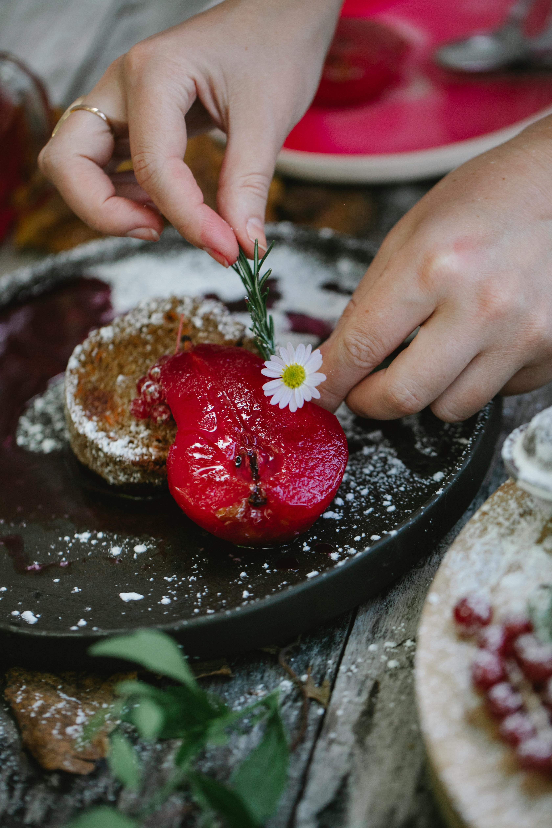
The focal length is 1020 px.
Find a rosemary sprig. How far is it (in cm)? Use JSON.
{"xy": [257, 299], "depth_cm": 36.9}
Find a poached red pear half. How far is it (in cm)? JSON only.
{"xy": [247, 449], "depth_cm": 35.0}
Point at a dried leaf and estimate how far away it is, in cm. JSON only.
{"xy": [61, 715], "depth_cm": 33.2}
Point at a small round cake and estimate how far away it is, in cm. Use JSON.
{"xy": [119, 379], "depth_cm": 40.8}
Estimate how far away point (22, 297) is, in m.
0.48
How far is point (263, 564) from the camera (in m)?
0.35
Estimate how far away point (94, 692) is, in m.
0.34
